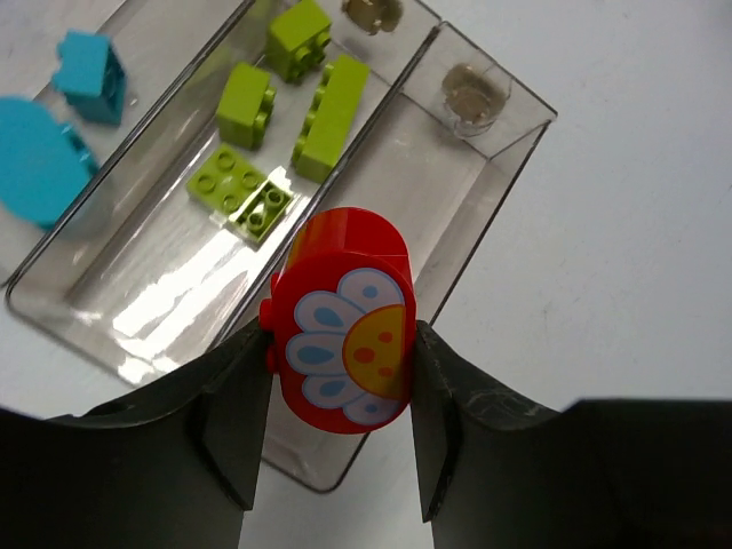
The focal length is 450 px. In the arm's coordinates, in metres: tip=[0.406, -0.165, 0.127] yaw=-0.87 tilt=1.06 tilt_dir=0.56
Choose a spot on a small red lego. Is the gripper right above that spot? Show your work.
Small red lego: at (339, 313)
Going straight down, the gripper lands at: (341, 329)
Error right in the image ≈ -0.007 m
Error up in the image ≈ 0.003 m
Image right, in the arm's axes = (cos(yaw), sin(yaw)) = (cos(-0.87), sin(-0.87)) = (0.645, -0.764)
Image up, in the arm's axes = (-sin(yaw), cos(yaw)) = (0.764, 0.645)
Move = error right * image right + error up * image up = -0.007 * (0.645, -0.764) + 0.003 * (0.764, 0.645) = (-0.002, 0.007) m
Goal = tip + move = (0.406, -0.165) + (-0.002, 0.007) = (0.404, -0.158) m
Length of the move = sqrt((-0.002)^2 + 0.007^2) = 0.007 m
Lined up (within 0.02 m)? 0.007 < 0.02, so yes
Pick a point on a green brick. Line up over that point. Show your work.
Green brick: at (247, 97)
Going straight down, the gripper lands at: (341, 329)
Error right in the image ≈ -0.036 m
Error up in the image ≈ 0.122 m
Image right, in the arm's axes = (cos(yaw), sin(yaw)) = (cos(-0.87), sin(-0.87)) = (0.645, -0.764)
Image up, in the arm's axes = (-sin(yaw), cos(yaw)) = (0.764, 0.645)
Move = error right * image right + error up * image up = -0.036 * (0.645, -0.764) + 0.122 * (0.764, 0.645) = (0.070, 0.106) m
Goal = tip + move = (0.406, -0.165) + (0.070, 0.106) = (0.476, -0.059) m
Length of the move = sqrt(0.070^2 + 0.106^2) = 0.127 m
Lined up before the move (within 0.02 m)? 0.127 >= 0.02, so no
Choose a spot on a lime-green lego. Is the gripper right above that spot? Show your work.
Lime-green lego: at (332, 113)
Going straight down, the gripper lands at: (341, 329)
Error right in the image ≈ 0.009 m
Error up in the image ≈ 0.119 m
Image right, in the arm's axes = (cos(yaw), sin(yaw)) = (cos(-0.87), sin(-0.87)) = (0.645, -0.764)
Image up, in the arm's axes = (-sin(yaw), cos(yaw)) = (0.764, 0.645)
Move = error right * image right + error up * image up = 0.009 * (0.645, -0.764) + 0.119 * (0.764, 0.645) = (0.097, 0.070) m
Goal = tip + move = (0.406, -0.165) + (0.097, 0.070) = (0.503, -0.095) m
Length of the move = sqrt(0.097^2 + 0.070^2) = 0.120 m
Lined up (within 0.02 m)? 0.120 >= 0.02, so no
